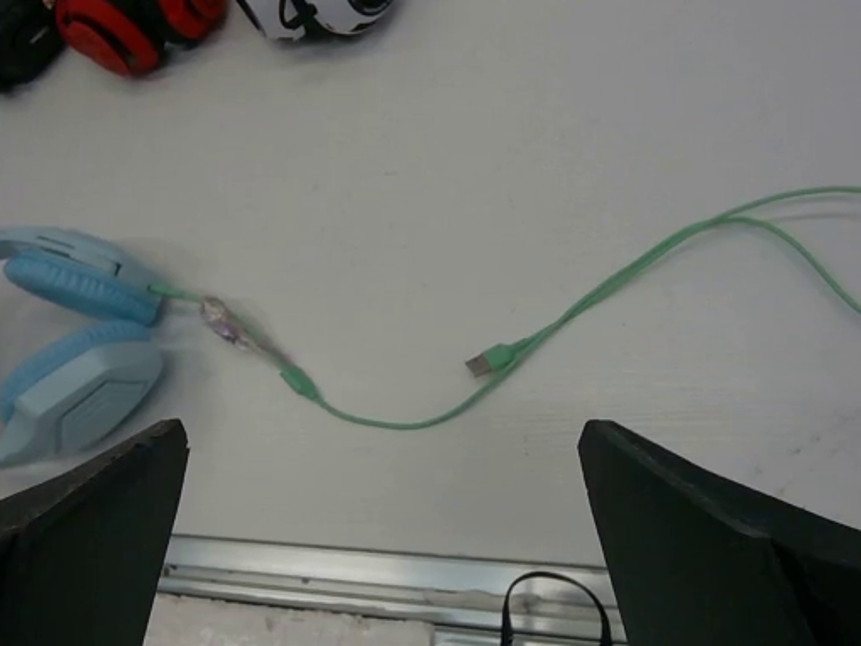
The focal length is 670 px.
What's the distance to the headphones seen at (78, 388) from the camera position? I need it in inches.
16.9 inches.
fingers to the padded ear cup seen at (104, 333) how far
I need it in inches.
14.1 inches.
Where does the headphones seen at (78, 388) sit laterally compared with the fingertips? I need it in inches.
Left: 7.8 inches.
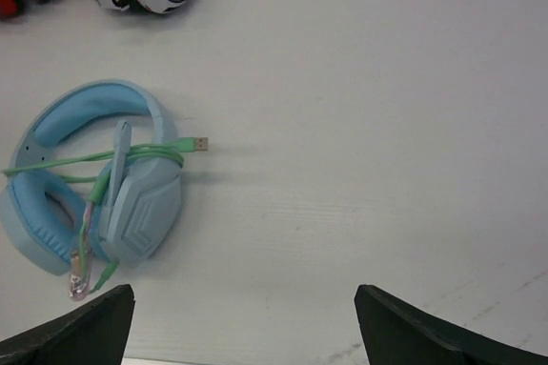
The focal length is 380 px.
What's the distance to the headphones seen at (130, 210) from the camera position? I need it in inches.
13.0 inches.
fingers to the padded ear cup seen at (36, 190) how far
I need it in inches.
11.3 inches.
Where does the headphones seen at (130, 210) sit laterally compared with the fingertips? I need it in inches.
Left: 4.0 inches.
